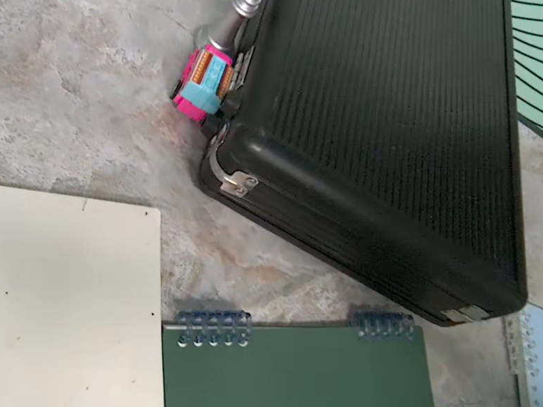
Q: Report the depth value at point column 417, row 367. [millimeters]
A: The depth is 337 millimeters.
Q: Which of point column 426, row 51 or point column 337, row 104 is the shorter distance from the camera?
A: Point column 337, row 104 is closer.
Q: what is distance of point column 103, row 48 to the camera
[millimeters]
A: Estimated at 291 millimeters.
Q: Less than 700 millimeters between the lens and point column 354, row 31? Write 1 for yes and 0 for no.
A: 1
Q: Could you tell me how far apart point column 405, row 88 and point column 92, row 43 really are? [millimeters]
A: About 202 millimeters.
Q: Tell which is farther away: point column 92, row 43 or point column 405, row 88.
A: Probably point column 405, row 88.
